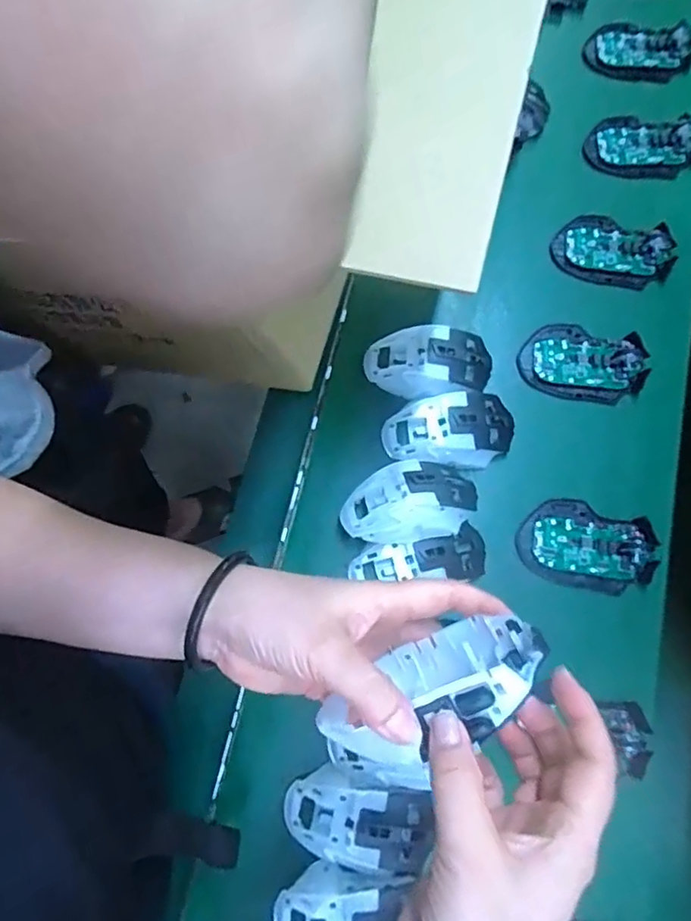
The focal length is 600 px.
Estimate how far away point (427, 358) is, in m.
0.542
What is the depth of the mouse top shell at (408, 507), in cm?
50.5
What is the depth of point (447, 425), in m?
0.525
